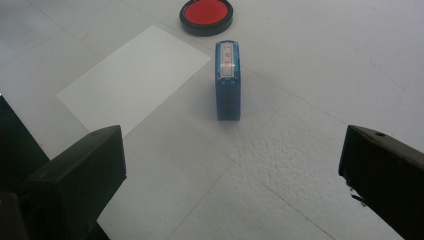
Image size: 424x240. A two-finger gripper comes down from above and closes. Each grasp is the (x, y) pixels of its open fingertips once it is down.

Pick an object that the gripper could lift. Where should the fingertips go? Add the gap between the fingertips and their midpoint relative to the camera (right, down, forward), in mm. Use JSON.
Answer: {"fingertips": [[204, 83], [251, 82]], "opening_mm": 41, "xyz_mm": [14, -33, 194]}

